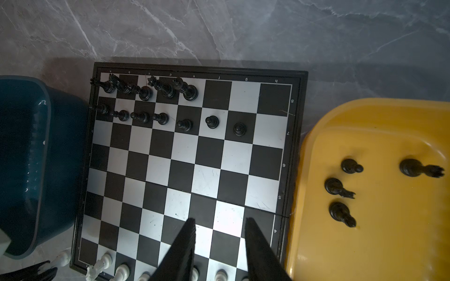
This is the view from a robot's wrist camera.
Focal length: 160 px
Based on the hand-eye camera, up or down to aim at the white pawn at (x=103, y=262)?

down

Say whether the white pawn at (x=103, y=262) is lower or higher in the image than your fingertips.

lower

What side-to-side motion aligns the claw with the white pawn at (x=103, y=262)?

6.6 inches left

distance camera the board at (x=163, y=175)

approximately 8.7 inches

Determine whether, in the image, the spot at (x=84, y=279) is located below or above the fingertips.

below

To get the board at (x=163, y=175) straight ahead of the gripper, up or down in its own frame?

down

